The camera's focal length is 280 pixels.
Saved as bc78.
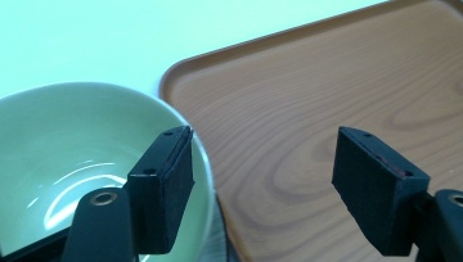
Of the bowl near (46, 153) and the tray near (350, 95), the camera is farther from the tray.
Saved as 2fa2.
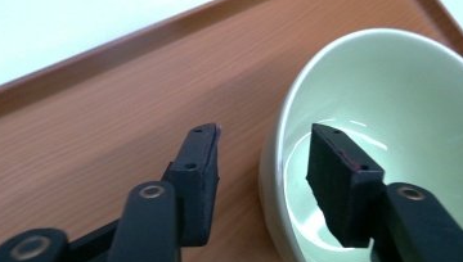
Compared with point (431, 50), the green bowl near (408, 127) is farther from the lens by 46 mm.
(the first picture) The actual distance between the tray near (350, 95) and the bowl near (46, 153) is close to 235 mm.
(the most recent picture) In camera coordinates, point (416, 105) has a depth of 134 mm.
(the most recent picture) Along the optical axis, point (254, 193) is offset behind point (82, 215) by 24 mm.
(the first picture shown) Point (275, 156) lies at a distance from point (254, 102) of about 50 mm.
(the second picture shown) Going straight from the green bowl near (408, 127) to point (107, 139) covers 156 mm.
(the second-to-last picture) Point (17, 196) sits 153 mm from the camera.
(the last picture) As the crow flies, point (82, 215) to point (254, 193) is 81 mm.
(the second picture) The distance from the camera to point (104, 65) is 142 mm.
